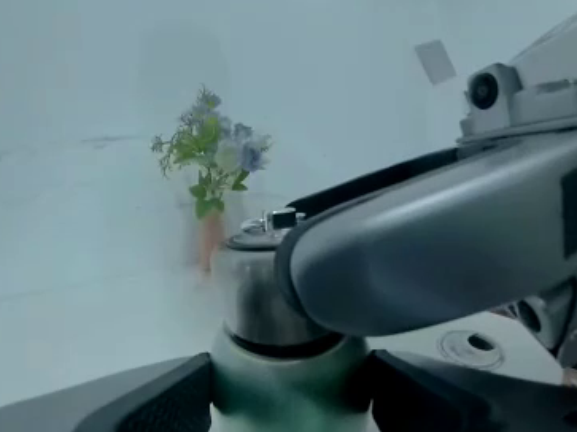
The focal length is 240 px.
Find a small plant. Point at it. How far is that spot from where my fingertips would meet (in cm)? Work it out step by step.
Where the fingertips would meet: at (300, 349), depth ≈ 11.0 cm
Small plant: at (226, 150), depth ≈ 30.6 cm
Forward = object depth − fingertip depth = 30.6 − 11.0 = 19.6 cm
Right of the fingertips ≈ -8.4 cm
Down from the fingertips ≈ -17.3 cm
Distance = √(forward² + right² + down²) = √(19.6² + (-8.4)² + (-17.3)²) = 27.5 cm
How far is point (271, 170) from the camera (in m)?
0.61
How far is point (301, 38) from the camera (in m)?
0.61
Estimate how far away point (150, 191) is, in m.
0.46
